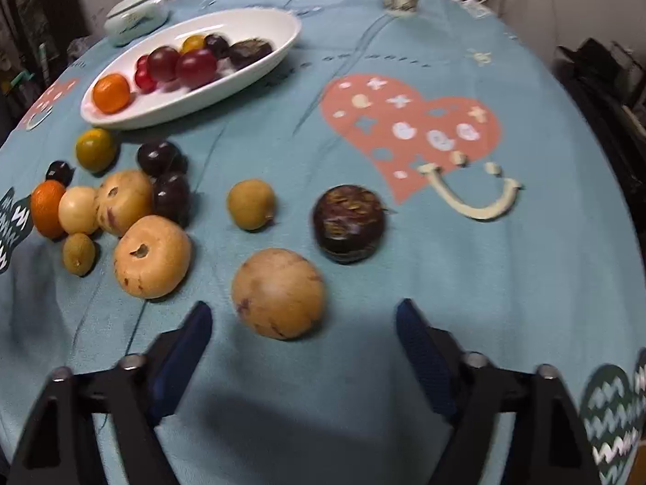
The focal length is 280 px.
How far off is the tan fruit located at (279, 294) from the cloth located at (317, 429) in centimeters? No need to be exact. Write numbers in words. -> seven centimetres
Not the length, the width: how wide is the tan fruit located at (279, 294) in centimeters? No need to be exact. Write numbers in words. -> four centimetres
